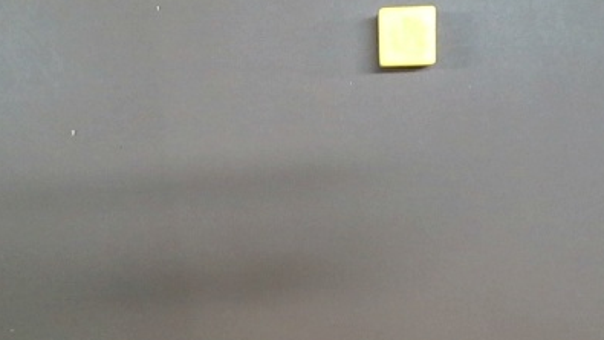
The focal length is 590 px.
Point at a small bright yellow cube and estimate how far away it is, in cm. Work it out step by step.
Position in the image: (405, 28)
Edges: (407, 6), (407, 66)
Apparent span = 66 - 6 = 60 px
True span ≈ 5.3 cm
Distance from the camera = focal length · true span / apparent span = 590 · 5.3 / 60 = 52.1 cm
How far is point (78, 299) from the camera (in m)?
0.646
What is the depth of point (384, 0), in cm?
55.9
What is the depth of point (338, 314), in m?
0.634
